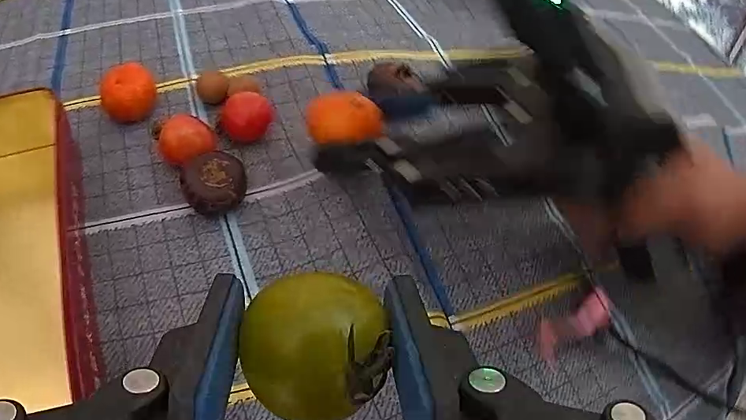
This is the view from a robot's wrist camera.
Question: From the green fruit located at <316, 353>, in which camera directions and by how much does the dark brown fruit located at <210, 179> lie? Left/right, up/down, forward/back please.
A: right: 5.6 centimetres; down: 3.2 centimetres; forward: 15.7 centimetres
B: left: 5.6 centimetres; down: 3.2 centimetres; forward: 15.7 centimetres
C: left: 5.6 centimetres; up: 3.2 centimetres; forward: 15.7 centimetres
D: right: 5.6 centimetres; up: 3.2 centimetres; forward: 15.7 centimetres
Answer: C

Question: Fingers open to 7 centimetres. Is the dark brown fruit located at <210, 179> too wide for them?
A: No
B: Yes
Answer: A

